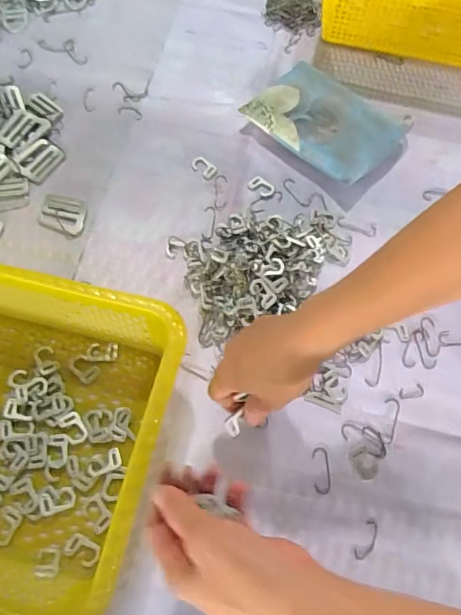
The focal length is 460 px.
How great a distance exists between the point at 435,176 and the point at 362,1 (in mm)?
224

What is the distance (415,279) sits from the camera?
0.974 ft

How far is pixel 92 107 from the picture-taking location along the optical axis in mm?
574

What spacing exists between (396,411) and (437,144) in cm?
32.9

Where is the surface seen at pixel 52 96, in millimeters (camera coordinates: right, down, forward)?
(-223, -266, 576)

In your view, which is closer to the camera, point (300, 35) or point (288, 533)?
point (288, 533)

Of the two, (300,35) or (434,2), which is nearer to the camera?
(434,2)

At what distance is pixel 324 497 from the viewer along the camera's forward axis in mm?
421

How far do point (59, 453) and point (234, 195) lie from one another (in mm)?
330

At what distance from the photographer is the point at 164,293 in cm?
49.2

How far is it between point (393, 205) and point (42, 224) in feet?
1.313

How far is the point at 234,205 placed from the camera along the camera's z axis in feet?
1.729

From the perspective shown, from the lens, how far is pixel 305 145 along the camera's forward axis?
0.525m

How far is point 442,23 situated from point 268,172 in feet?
0.902

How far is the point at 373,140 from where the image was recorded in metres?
0.527

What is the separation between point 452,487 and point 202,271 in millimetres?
317

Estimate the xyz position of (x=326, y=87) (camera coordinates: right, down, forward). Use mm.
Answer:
(115, -262, 547)

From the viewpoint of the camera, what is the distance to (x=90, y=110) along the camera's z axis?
573mm

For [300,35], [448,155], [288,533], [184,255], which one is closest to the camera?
[288,533]

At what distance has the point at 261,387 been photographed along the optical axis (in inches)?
13.42

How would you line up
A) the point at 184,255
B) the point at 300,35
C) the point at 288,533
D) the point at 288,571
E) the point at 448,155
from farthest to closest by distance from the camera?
the point at 300,35 > the point at 448,155 > the point at 184,255 > the point at 288,533 > the point at 288,571

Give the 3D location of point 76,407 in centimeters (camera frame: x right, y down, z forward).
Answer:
(-15.0, 9.7, 44.5)

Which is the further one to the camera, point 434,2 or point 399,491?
point 434,2
